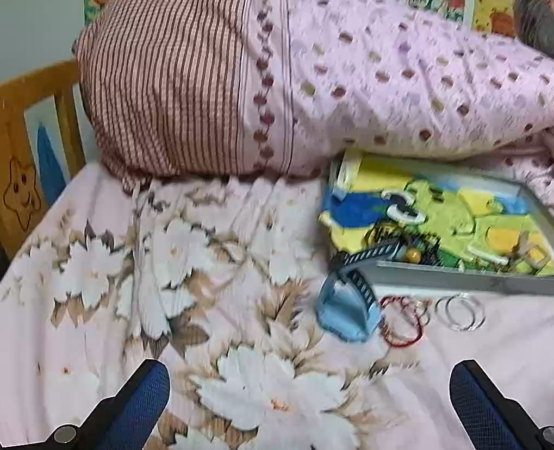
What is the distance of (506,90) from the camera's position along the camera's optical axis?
0.39 meters

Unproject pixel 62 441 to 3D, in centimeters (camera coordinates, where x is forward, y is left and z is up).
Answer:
(5.6, 5.5, -5.0)

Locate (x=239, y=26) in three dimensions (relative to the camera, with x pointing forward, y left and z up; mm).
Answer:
(406, 57, 278)

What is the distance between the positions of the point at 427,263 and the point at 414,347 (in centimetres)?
11.6

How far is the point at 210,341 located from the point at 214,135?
0.28 m

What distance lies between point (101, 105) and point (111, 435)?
0.47 m

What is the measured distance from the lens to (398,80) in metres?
0.41

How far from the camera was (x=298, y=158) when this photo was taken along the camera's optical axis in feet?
1.49

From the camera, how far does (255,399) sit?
0.727ft

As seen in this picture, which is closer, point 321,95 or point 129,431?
point 129,431

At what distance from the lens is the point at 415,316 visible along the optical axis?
289 mm

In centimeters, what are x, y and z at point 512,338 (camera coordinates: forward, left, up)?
(25.5, -23.2, -10.6)

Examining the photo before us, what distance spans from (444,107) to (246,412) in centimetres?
44.6

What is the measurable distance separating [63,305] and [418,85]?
0.51 meters

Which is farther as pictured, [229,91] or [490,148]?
[490,148]

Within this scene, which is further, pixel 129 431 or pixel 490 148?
pixel 490 148

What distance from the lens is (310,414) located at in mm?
211

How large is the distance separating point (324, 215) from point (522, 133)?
38.0cm

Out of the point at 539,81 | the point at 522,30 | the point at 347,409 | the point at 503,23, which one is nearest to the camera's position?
the point at 347,409

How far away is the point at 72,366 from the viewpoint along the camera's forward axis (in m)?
0.22

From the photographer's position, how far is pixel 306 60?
41.2cm

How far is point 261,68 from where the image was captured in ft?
1.34

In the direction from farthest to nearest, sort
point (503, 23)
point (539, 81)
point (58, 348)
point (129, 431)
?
point (503, 23) → point (539, 81) → point (58, 348) → point (129, 431)
